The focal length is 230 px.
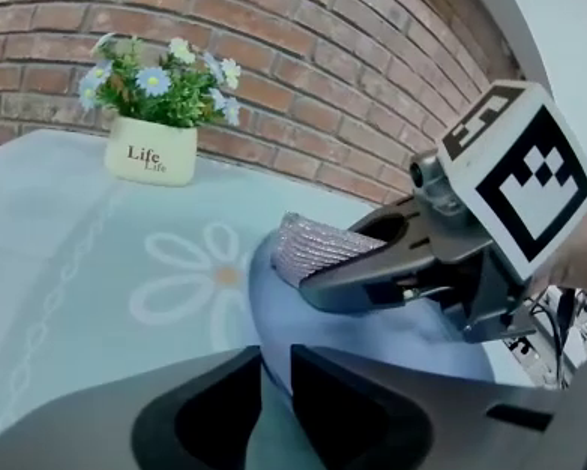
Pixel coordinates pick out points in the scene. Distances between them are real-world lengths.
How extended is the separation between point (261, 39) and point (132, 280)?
440mm

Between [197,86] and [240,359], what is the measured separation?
0.875 feet

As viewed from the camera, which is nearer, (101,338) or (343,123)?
(101,338)

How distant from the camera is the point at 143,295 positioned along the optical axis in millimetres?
131

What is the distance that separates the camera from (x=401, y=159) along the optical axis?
1.947ft

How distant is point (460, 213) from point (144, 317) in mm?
192

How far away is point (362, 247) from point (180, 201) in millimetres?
207

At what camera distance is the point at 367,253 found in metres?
0.150

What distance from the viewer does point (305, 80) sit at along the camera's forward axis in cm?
40.3

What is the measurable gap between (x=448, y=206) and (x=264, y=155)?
412 millimetres

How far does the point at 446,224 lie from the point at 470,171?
0.042 metres

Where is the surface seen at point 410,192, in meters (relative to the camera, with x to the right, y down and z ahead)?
(0.370, -0.132, 0.677)

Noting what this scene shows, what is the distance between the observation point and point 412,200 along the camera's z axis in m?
0.170

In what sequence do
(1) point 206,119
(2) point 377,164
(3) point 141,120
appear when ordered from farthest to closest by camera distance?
(2) point 377,164, (1) point 206,119, (3) point 141,120

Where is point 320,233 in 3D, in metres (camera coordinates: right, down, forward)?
(0.019, -0.001, 0.157)

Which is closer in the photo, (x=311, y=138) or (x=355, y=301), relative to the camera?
(x=355, y=301)

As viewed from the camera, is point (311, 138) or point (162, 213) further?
point (311, 138)

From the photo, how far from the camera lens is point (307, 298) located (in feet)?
0.560

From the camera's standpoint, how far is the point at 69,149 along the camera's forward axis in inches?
9.28

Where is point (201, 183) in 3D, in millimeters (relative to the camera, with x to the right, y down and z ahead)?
(-133, -76, 311)

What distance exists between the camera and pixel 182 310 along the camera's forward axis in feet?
0.448

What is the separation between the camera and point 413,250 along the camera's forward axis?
12.2cm

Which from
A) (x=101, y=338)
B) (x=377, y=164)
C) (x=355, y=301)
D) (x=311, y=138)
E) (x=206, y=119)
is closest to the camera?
(x=101, y=338)
